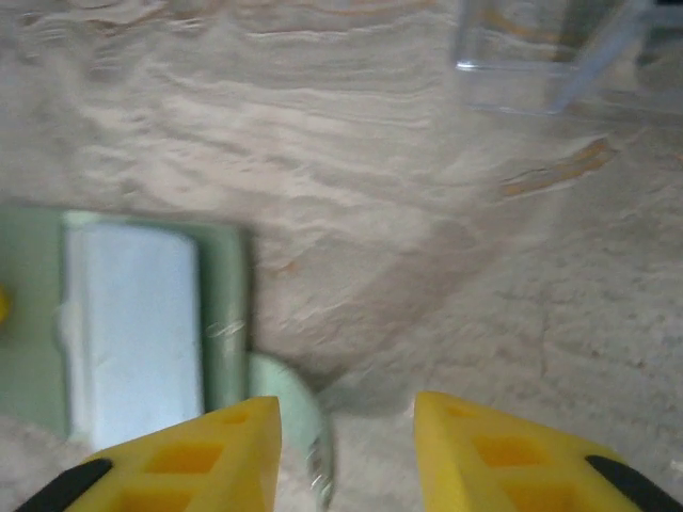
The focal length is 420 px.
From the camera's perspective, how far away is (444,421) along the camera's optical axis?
76 mm

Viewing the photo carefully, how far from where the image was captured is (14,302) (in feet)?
0.688

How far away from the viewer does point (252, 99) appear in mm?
131

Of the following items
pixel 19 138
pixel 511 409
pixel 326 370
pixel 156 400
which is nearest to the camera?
pixel 511 409

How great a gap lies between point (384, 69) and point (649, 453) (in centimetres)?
11.1

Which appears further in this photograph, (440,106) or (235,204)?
(235,204)

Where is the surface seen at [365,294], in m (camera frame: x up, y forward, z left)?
(-0.011, 0.119, -0.006)

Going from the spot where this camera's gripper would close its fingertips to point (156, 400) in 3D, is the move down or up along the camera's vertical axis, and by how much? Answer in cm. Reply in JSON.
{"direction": "down", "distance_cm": 1.9}

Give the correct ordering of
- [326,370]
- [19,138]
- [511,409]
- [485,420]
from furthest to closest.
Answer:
[19,138], [326,370], [511,409], [485,420]

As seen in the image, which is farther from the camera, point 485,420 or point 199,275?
point 199,275

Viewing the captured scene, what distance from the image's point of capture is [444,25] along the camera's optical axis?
0.335 feet

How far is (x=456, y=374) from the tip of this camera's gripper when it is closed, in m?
0.033

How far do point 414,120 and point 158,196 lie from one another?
10.0 centimetres

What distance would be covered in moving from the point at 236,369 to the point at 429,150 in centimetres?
9.6

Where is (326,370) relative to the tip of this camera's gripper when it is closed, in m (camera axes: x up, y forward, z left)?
(0.000, 0.035, 0.006)

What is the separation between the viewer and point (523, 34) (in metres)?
0.094

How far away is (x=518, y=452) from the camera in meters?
0.072

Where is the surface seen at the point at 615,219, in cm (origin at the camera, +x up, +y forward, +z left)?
(0.8, 9.0, -5.9)

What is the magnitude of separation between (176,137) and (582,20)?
12.5cm

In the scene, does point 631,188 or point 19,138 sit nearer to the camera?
point 631,188

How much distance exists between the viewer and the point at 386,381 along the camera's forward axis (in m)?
0.119

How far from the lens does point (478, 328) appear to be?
4.17 inches

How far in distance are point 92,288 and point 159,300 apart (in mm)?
45

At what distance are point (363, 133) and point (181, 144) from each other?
7.0 centimetres

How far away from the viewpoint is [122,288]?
162mm

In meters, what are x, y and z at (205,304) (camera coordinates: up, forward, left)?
(-0.017, 0.145, 0.048)

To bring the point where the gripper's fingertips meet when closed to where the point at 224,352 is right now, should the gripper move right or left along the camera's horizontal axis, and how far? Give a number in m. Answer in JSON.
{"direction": "left", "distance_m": 0.042}
